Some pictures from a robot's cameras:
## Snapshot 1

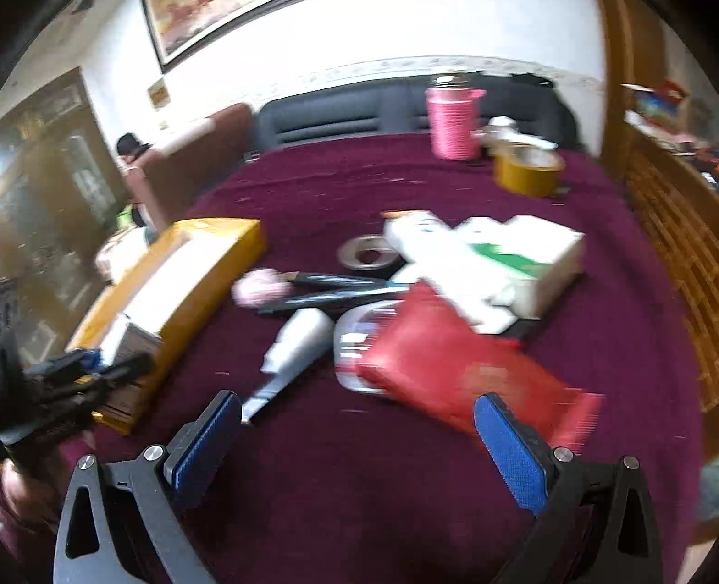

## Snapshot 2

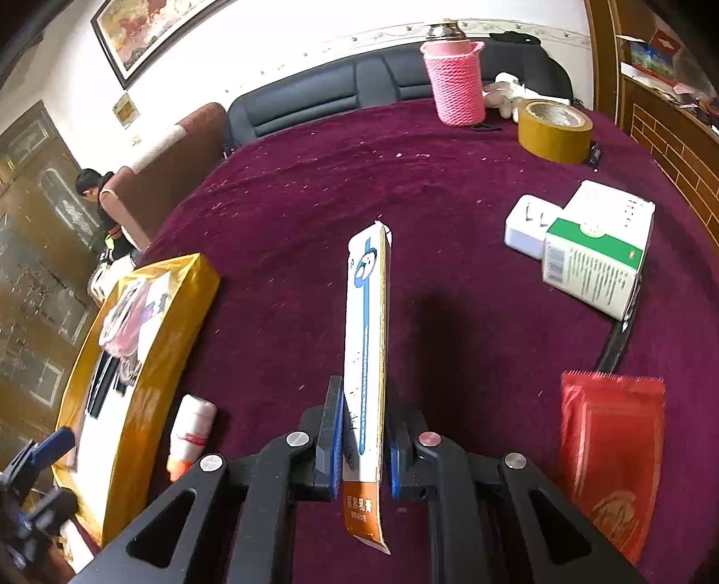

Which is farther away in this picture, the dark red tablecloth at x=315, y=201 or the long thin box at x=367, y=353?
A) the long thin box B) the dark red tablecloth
B) the dark red tablecloth

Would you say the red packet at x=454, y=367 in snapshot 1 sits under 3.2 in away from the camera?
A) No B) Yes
A) No

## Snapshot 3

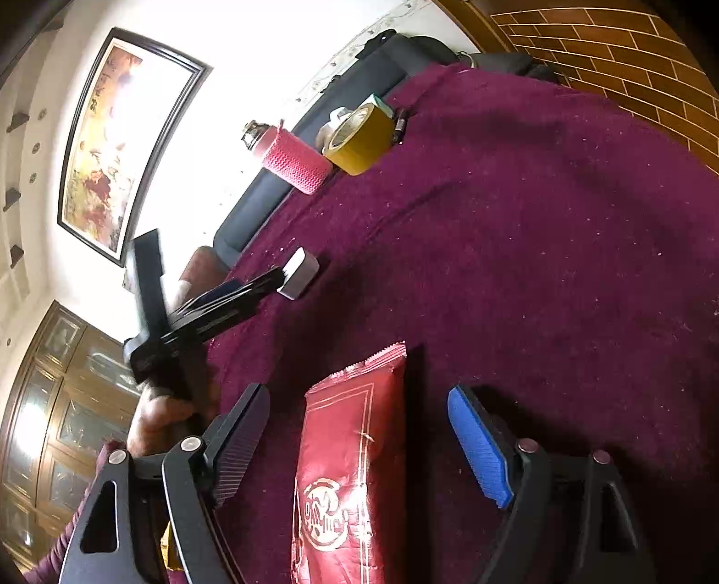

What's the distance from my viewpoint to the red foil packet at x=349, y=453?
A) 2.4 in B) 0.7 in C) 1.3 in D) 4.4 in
D) 4.4 in

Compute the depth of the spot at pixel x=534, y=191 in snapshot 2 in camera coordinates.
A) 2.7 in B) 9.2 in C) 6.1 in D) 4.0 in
B) 9.2 in

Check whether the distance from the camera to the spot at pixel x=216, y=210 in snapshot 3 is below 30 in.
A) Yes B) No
B) No

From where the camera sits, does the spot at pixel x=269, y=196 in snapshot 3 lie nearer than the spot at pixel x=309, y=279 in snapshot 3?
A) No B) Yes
A) No

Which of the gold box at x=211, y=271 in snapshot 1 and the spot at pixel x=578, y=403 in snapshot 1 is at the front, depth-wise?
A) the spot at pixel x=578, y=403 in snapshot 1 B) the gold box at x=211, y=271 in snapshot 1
A) the spot at pixel x=578, y=403 in snapshot 1

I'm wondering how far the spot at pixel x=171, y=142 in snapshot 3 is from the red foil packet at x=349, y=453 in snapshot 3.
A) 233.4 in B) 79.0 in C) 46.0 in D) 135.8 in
B) 79.0 in

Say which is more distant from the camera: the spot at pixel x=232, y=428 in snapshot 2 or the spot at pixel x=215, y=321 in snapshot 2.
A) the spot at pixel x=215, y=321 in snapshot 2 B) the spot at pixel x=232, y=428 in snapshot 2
A) the spot at pixel x=215, y=321 in snapshot 2

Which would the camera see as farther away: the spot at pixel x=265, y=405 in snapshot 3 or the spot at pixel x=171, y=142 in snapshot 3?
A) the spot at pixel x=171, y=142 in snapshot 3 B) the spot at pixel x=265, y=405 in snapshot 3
A) the spot at pixel x=171, y=142 in snapshot 3

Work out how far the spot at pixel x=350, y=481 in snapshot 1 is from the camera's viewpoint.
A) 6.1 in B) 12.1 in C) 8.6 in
A) 6.1 in

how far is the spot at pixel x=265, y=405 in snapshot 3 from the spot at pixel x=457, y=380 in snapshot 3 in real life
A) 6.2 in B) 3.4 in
B) 3.4 in

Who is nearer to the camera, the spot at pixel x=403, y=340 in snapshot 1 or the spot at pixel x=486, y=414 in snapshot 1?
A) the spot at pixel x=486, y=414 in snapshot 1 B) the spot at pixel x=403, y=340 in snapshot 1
A) the spot at pixel x=486, y=414 in snapshot 1

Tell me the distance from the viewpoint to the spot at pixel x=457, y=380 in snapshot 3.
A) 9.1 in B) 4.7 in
B) 4.7 in

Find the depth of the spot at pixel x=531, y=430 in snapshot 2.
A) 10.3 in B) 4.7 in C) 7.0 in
B) 4.7 in

